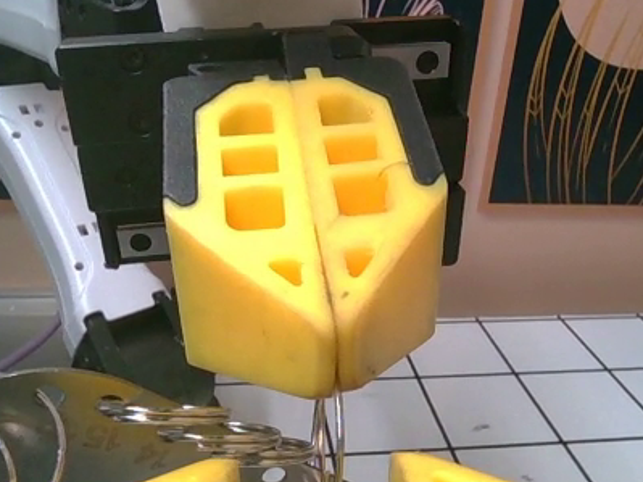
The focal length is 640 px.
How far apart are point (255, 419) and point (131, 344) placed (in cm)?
18.8

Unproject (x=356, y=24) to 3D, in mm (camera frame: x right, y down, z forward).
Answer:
(9, -55, 163)

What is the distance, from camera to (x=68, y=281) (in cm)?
40.5

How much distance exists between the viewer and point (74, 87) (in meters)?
0.144

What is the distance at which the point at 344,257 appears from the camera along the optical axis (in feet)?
0.338

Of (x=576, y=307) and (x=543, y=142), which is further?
(x=576, y=307)

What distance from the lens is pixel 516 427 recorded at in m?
0.560

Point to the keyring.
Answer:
(334, 426)

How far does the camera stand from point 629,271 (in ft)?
2.694

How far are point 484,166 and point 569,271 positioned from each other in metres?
0.186

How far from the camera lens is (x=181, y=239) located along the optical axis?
0.107m

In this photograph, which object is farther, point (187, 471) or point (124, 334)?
point (124, 334)

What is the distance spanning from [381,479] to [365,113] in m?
0.423

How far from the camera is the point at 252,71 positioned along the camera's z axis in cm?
14.1

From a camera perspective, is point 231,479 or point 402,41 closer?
point 231,479

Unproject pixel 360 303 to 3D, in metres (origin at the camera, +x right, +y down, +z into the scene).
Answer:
(0.006, 0.010, 0.096)

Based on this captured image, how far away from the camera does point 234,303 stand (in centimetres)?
10.4

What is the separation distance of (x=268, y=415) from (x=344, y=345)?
0.483 meters
